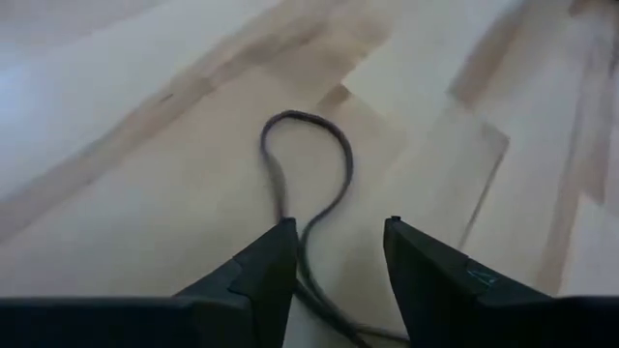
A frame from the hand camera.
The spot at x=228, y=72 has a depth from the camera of 13.8cm.
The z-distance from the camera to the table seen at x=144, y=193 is 10.5cm.
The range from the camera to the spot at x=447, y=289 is 6.5cm.
